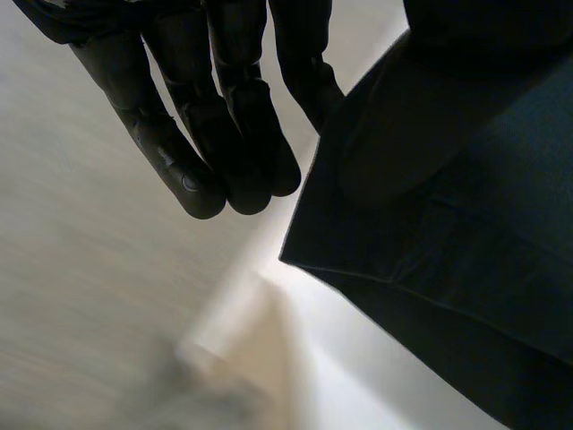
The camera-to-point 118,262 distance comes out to 57 cm.
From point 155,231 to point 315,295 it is 29 cm.
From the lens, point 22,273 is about 51 cm away.
